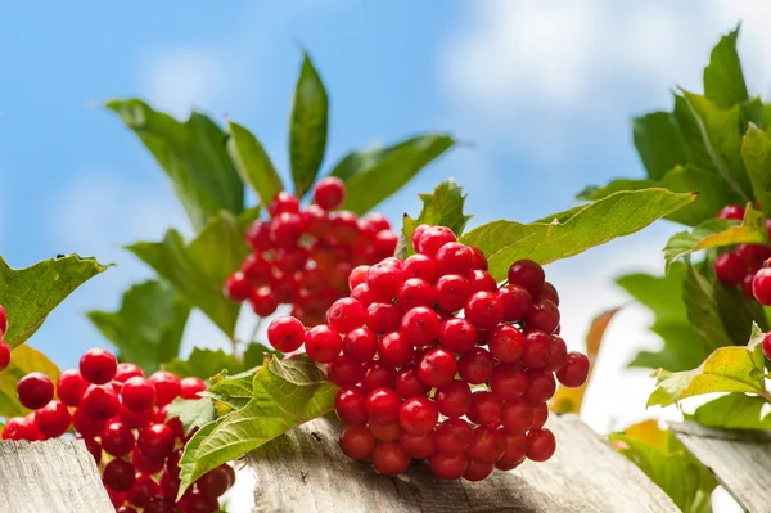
Question: How far does the small red berry bunch at pixel (442, 359) lie from the point of view of this shot, in cm? Format: JSON
Answer: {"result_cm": 36.2}

Question: Would a ruler show the small red berry bunch at pixel (442, 359) as wider than 12 centimeters? Format: JSON
Answer: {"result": false}

